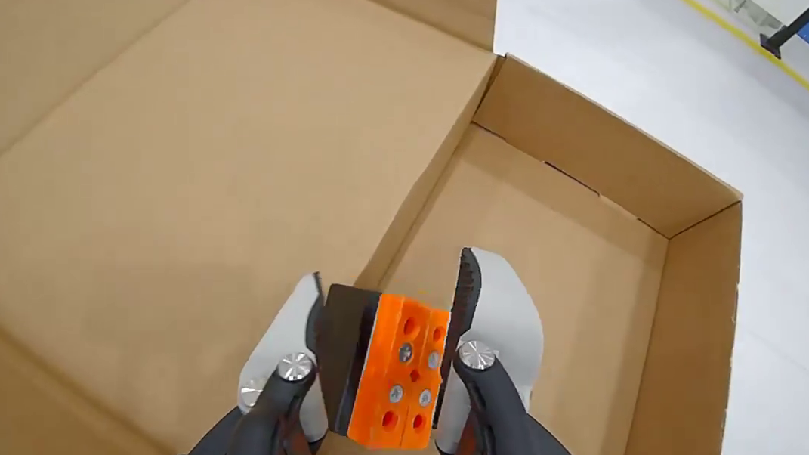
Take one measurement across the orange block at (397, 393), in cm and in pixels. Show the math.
Actual span ≈ 5.4 cm
Opposite edges: (384, 449), (419, 302)
Span in the image = √((419 - 384)² + (449 - 302)²) = 151 px
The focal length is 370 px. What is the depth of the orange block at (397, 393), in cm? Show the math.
Depth = focal length · actual span / span in the image = 370 · 5.4 / 151 = 13.2 cm
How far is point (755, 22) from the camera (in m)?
1.68
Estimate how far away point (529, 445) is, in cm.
7.2
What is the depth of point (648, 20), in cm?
151.3
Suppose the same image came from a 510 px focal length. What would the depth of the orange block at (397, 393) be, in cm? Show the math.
Depth = focal length · actual span / span in the image = 510 · 5.4 / 151 = 18.2 cm
